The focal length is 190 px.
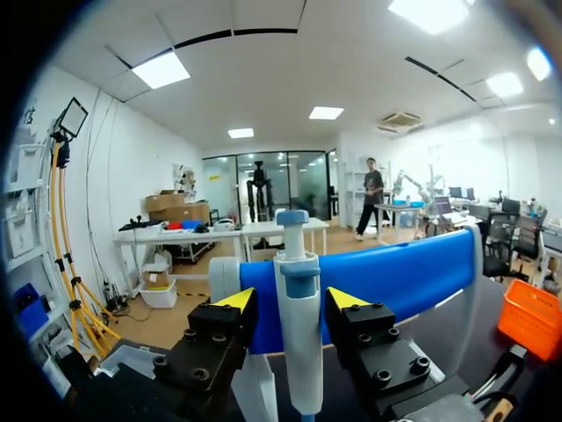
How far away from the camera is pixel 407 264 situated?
0.131 m

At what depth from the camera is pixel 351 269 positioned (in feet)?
0.411

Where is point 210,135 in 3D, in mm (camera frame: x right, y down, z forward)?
(-2004, -2114, 4024)

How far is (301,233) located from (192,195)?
16.649ft

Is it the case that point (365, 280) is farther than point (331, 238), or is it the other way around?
point (331, 238)

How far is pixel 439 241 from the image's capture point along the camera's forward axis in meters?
0.142

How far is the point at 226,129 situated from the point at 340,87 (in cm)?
275.1

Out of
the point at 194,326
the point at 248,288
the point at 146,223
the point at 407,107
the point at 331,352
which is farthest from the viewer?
the point at 407,107

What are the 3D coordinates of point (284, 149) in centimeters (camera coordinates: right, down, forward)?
(-16.7, -215.9, 544.9)

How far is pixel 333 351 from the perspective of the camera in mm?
304

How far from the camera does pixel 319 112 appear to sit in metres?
3.152

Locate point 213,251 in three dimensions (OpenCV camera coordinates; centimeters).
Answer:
(-148.9, 61.4, 338.7)

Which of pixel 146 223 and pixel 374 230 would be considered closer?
pixel 146 223

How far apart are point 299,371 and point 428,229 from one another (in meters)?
2.144

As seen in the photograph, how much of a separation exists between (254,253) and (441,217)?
2.875m

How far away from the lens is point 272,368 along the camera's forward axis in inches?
10.49

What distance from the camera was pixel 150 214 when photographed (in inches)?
96.52

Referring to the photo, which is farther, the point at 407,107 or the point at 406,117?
the point at 406,117

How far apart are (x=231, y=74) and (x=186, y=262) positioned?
9.725 ft

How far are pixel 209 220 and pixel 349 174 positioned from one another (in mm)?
3423

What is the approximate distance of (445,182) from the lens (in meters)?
2.357

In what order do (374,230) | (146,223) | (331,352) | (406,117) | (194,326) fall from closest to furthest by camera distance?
1. (194,326)
2. (331,352)
3. (146,223)
4. (406,117)
5. (374,230)

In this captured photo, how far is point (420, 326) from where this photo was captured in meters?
0.310
